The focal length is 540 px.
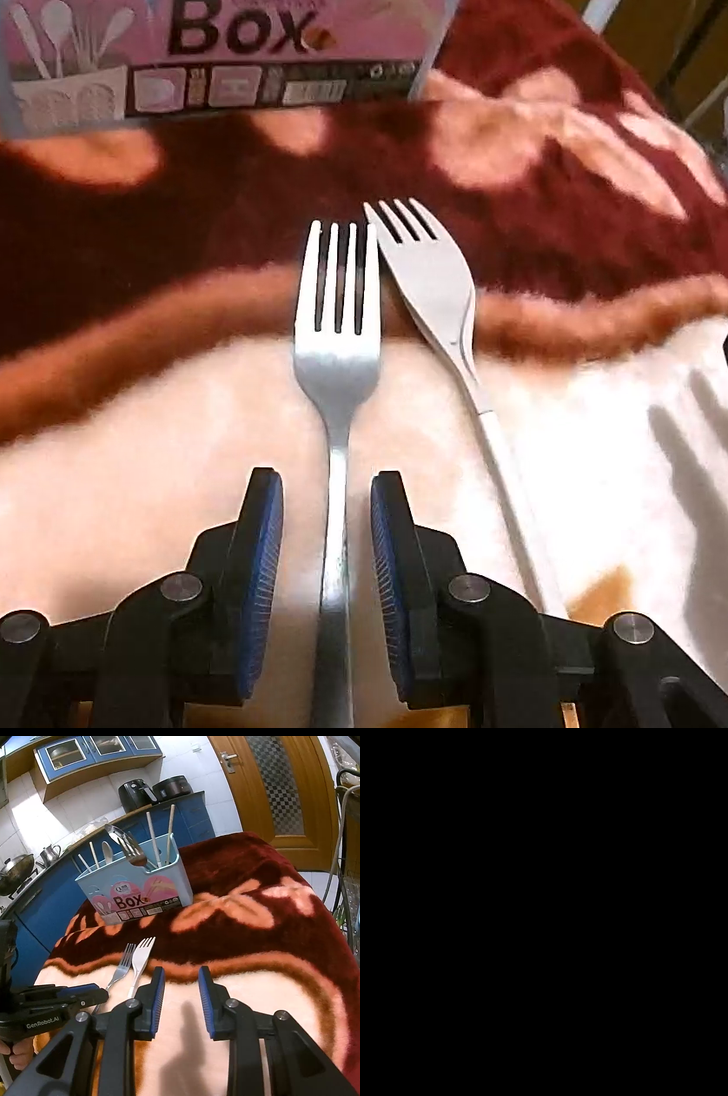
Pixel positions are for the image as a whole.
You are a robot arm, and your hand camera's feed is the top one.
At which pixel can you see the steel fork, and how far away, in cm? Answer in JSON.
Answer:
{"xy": [336, 412], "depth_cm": 13.8}

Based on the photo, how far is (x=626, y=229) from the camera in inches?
8.15

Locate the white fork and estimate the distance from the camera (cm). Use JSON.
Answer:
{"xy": [435, 291], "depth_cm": 15.8}

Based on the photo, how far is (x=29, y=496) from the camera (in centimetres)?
11.1

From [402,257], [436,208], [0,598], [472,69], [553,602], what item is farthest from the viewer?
[472,69]

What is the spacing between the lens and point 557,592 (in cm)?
13.1

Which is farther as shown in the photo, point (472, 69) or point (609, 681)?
point (472, 69)

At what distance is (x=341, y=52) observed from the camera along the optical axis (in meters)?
0.179

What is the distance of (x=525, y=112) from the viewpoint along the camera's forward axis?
0.740 ft

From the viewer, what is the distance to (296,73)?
0.180m

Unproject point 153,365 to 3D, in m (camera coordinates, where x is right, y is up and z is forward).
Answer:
(-0.055, -0.001, 0.133)

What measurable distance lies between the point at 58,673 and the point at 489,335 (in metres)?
0.142

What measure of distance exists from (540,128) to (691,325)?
0.111 meters

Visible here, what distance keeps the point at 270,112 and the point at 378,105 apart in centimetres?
4.7

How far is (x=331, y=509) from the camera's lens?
128mm

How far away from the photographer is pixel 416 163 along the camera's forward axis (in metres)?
0.190

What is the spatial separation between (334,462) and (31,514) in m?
0.078

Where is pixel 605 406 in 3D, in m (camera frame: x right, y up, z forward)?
(0.079, -0.014, 0.162)

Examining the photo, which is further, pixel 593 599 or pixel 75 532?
pixel 593 599
